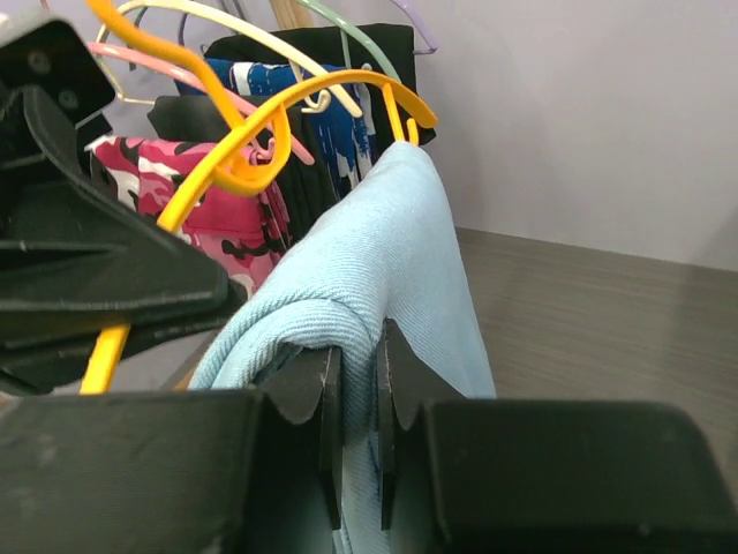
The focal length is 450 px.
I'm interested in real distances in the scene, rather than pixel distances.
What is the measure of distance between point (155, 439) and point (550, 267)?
0.722m

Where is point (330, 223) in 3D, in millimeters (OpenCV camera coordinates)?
(-13, -18, 150)

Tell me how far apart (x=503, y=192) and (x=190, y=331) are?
0.651 m

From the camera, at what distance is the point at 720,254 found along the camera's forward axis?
583 mm

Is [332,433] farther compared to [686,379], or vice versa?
[686,379]

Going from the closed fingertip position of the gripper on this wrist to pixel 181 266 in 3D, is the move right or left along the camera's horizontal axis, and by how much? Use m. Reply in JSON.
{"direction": "left", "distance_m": 0.053}

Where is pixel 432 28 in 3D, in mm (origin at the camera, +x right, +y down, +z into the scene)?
(82, -327, 591)

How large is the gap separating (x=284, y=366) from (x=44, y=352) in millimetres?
85

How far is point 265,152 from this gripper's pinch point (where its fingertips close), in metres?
0.296

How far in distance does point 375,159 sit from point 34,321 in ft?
1.574

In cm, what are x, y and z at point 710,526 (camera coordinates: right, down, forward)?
(2.2, 1.6, 2.8)

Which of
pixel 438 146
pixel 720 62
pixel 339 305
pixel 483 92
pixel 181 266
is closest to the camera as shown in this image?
pixel 339 305

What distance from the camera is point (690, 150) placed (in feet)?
1.696

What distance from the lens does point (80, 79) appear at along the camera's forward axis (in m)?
0.205

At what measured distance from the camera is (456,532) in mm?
31

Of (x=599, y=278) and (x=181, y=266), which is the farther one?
(x=599, y=278)

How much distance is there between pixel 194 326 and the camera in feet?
0.435

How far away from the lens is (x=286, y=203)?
18.81 inches

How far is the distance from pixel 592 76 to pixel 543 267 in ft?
0.917

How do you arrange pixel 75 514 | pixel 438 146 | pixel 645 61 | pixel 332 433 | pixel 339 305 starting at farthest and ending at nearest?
pixel 438 146, pixel 645 61, pixel 339 305, pixel 332 433, pixel 75 514

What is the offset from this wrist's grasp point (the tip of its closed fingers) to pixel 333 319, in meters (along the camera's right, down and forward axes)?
(-0.006, -0.008, -0.041)

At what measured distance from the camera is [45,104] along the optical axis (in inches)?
6.70

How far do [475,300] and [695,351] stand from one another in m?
0.281

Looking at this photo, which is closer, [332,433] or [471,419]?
[471,419]

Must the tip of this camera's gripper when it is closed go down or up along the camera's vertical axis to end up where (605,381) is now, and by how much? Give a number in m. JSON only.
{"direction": "down", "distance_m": 0.108}

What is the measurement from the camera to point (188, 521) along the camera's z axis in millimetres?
30

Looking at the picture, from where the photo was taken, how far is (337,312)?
4.32 inches
